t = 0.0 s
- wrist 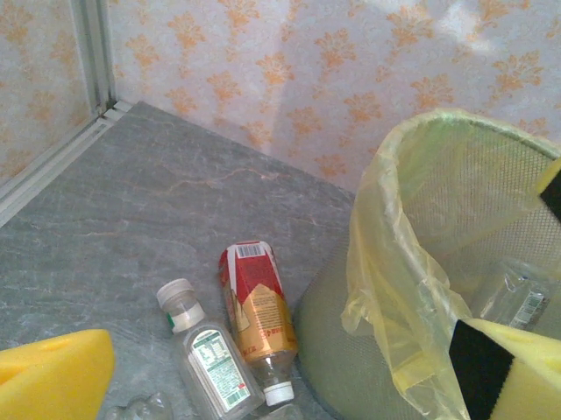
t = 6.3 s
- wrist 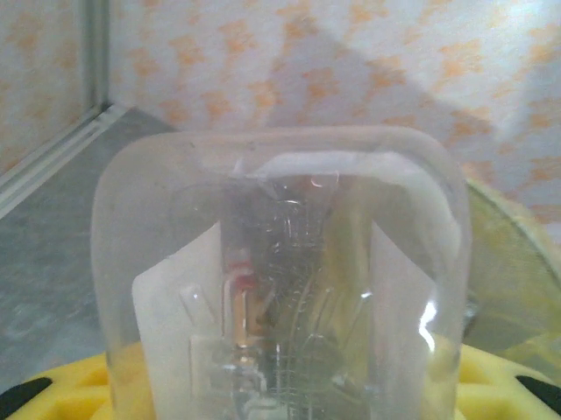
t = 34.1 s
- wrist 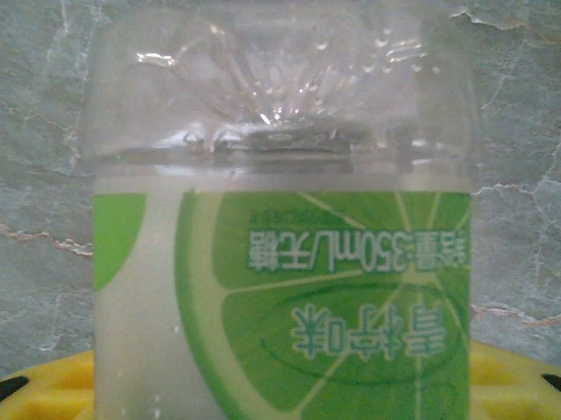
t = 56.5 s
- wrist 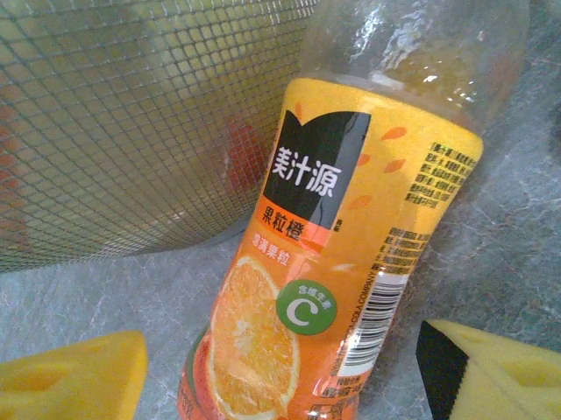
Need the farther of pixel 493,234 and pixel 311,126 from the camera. Pixel 493,234
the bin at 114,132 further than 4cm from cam Yes
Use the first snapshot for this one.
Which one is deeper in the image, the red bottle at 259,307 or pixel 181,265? Pixel 181,265
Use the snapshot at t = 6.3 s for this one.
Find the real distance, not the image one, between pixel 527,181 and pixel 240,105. ~47.5cm
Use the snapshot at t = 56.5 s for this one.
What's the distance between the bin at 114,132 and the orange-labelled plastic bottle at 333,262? ~6.9cm
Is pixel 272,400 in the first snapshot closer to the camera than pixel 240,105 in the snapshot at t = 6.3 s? Yes
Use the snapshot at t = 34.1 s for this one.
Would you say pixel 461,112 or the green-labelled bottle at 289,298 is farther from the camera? Pixel 461,112
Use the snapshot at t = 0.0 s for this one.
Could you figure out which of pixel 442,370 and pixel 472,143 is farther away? Pixel 472,143
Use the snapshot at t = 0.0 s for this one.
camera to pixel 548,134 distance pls ~45.8cm
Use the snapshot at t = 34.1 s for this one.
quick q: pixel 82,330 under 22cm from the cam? Yes
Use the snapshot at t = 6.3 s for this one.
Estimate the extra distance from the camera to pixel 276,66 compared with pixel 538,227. ~13.0cm
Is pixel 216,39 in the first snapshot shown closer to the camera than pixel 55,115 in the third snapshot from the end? Yes
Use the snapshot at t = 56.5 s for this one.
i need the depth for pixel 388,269 ~9.5cm
